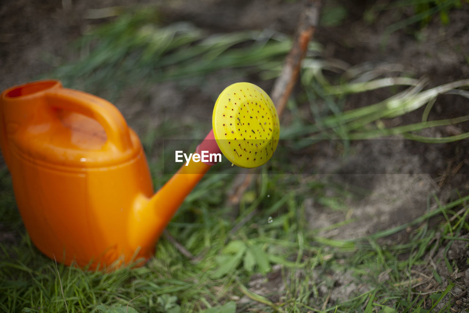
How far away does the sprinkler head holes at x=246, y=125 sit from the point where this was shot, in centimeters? It's 52.9 centimeters away.
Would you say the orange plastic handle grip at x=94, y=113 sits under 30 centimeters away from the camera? no
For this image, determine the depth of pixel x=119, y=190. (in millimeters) Pixel x=119, y=190 sits about 625 millimeters away.
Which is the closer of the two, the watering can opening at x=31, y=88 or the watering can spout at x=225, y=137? It looks like the watering can spout is nearer.
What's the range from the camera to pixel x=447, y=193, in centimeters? Approximately 71.7 centimeters.
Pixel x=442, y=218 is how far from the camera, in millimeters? Pixel x=442, y=218 sits about 692 millimeters away.
